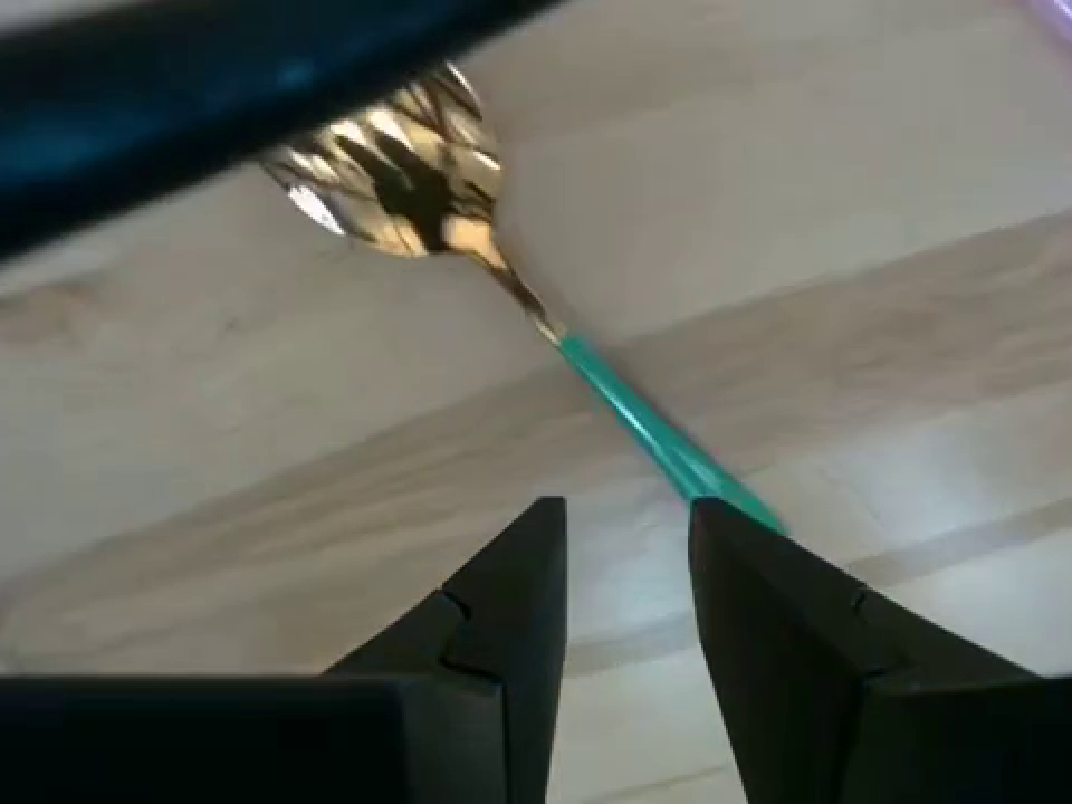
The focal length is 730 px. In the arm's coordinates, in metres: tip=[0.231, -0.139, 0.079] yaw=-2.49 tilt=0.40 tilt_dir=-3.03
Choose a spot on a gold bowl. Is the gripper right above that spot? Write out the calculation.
Gold bowl: pixel (403, 170)
Spot straight below the gripper: (520, 360)
Gap right in the picture ≈ -0.021 m
Gap up in the picture ≈ 0.042 m
Picture right, in the arm's axes = (cos(yaw), sin(yaw)) = (cos(-2.49), sin(-2.49)) = (-0.795, -0.606)
Picture up, in the arm's axes = (-sin(yaw), cos(yaw)) = (0.606, -0.795)
Move = gap right * picture right + gap up * picture up = -0.021 * (-0.795, -0.606) + 0.042 * (0.606, -0.795) = (0.042, -0.021) m
Target = tip + move = (0.231, -0.139) + (0.042, -0.021) = (0.273, -0.160) m
Length of the move = sqrt(0.042^2 + (-0.021)^2) = 0.047 m
Lined up (within 0.02 m)? 0.047 >= 0.02, so no
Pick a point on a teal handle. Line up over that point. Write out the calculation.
Teal handle: pixel (642, 425)
Spot straight below the gripper: (520, 360)
Gap right in the picture ≈ 0.028 m
Gap up in the picture ≈ -0.020 m
Picture right, in the arm's axes = (cos(yaw), sin(yaw)) = (cos(-2.49), sin(-2.49)) = (-0.795, -0.606)
Picture up, in the arm's axes = (-sin(yaw), cos(yaw)) = (0.606, -0.795)
Move = gap right * picture right + gap up * picture up = 0.028 * (-0.795, -0.606) + (-0.020) * (0.606, -0.795) = (-0.034, -0.001) m
Target = tip + move = (0.231, -0.139) + (-0.034, -0.001) = (0.197, -0.140) m
Length of the move = sqrt((-0.034)^2 + (-0.001)^2) = 0.034 m
Already lined up (within 0.02 m)? 0.034 >= 0.02, so no
